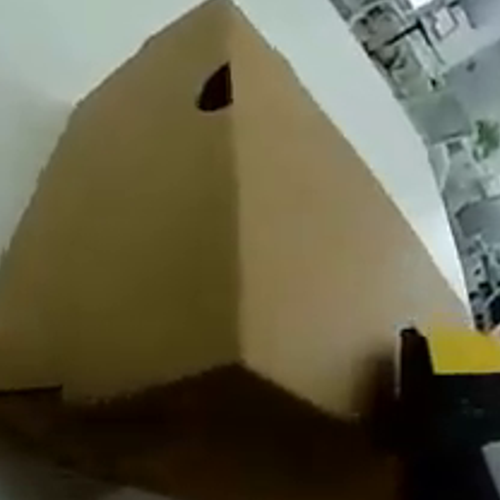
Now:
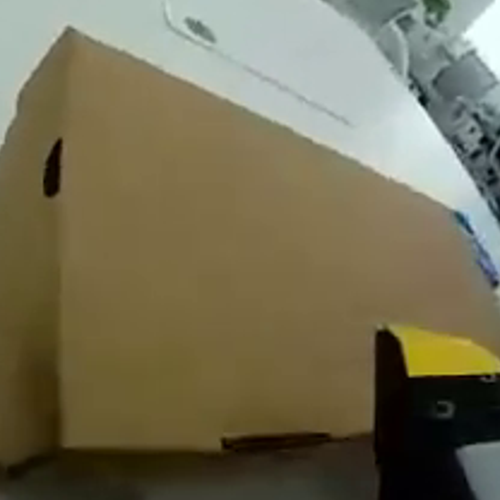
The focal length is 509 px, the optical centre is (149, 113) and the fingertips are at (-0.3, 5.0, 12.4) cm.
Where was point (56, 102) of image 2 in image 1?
[215, 39]
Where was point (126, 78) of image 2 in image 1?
[262, 57]
